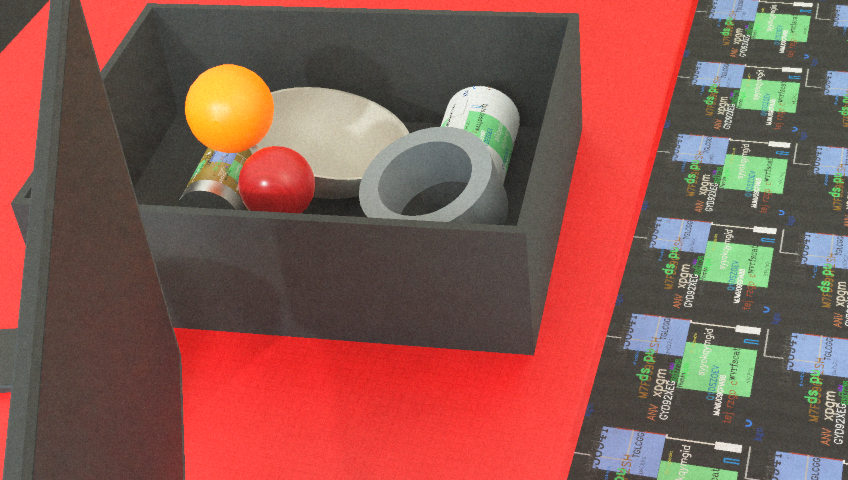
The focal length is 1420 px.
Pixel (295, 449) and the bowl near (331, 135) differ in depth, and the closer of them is pixel (295, 449).
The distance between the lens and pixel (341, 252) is 1.054 meters.
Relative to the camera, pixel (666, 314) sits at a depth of 2.125 meters.
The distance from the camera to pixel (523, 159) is 1.269 meters.
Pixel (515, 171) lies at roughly 1.257 meters from the camera.
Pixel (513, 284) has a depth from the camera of 1.039 meters.
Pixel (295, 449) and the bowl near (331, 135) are 0.360 meters apart.
